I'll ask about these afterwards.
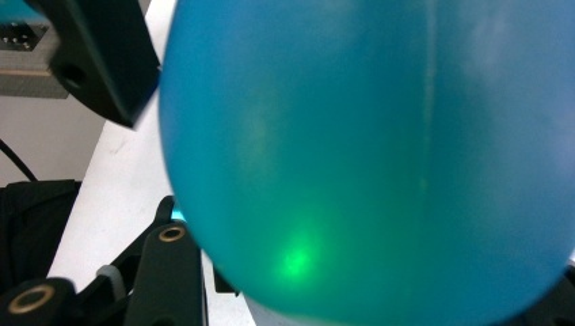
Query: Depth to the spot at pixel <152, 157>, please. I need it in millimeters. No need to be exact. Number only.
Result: 289
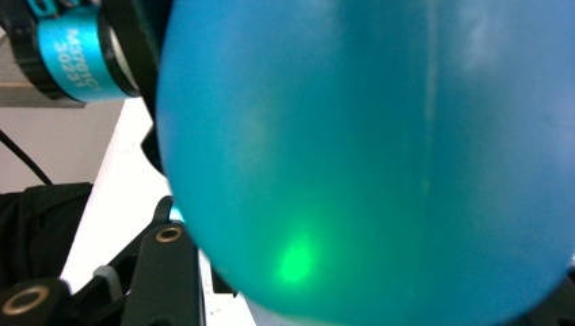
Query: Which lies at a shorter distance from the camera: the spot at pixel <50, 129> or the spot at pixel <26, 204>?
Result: spot at pixel <26, 204>
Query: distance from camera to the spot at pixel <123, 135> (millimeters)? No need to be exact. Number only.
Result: 303
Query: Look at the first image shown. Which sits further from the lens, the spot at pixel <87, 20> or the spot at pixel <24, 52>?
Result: spot at pixel <24, 52>
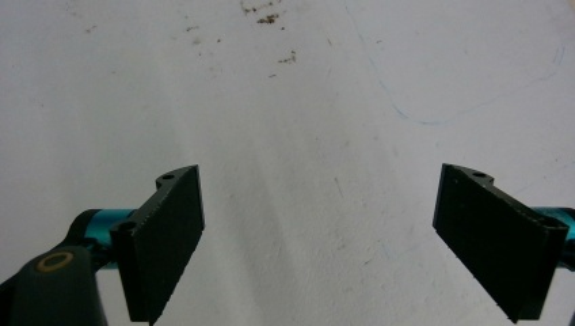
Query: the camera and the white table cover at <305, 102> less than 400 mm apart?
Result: yes
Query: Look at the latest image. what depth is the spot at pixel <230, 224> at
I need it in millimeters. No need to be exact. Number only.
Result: 187
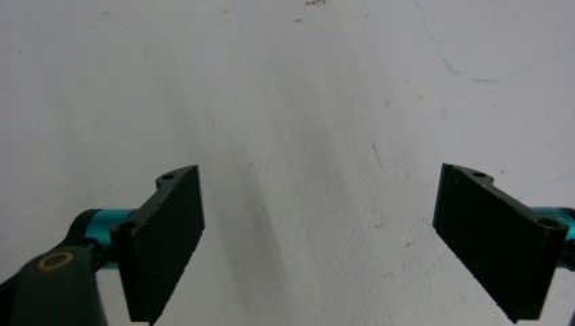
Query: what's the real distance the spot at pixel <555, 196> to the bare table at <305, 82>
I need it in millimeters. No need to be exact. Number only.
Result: 171
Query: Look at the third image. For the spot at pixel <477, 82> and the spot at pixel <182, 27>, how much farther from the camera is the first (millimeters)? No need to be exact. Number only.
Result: 32
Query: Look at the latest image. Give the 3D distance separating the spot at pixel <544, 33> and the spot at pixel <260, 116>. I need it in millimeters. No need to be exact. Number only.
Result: 195
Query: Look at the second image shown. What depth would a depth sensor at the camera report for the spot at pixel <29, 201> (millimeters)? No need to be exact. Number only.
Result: 369
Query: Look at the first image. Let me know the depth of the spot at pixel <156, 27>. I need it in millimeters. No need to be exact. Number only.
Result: 401
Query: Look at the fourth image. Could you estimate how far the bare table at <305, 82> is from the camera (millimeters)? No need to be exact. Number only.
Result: 168
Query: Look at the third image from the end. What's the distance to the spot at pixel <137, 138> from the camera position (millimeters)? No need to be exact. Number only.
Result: 302
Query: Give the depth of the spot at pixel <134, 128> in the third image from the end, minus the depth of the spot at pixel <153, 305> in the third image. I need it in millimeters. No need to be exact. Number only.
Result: 240
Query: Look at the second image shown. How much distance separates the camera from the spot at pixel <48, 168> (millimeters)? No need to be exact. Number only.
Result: 987
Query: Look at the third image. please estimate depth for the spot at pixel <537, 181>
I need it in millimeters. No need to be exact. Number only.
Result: 228
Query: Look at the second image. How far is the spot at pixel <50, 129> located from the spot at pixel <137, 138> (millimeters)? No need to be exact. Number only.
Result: 1069
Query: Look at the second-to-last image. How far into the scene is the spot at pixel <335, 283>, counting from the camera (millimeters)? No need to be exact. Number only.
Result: 192
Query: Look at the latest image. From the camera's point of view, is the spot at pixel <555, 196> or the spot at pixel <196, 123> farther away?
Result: spot at pixel <555, 196>
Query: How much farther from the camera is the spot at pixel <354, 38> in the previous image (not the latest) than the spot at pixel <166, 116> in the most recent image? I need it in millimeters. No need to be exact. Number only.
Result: 67
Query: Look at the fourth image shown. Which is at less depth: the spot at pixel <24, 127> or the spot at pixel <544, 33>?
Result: spot at pixel <24, 127>
